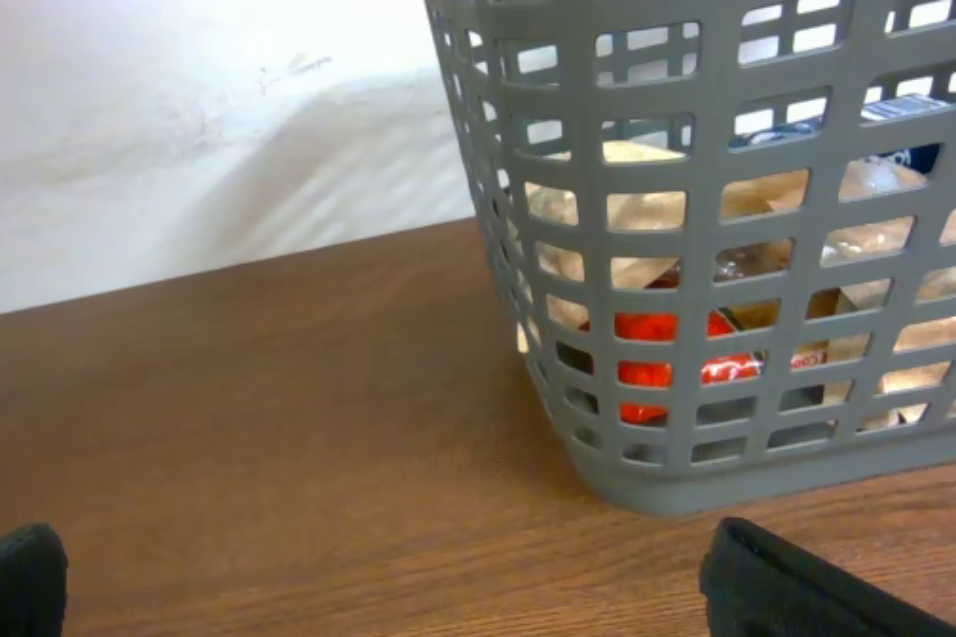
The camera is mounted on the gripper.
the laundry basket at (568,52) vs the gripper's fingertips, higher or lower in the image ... Higher
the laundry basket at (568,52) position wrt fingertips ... Right by 4.5 centimeters; up by 6.9 centimeters; forward by 11.2 centimeters
